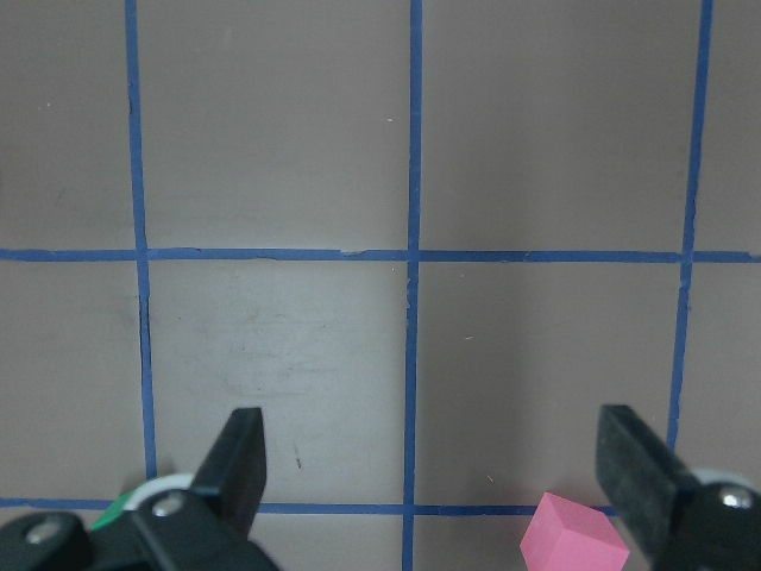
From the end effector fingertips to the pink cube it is 35.9 centimetres.
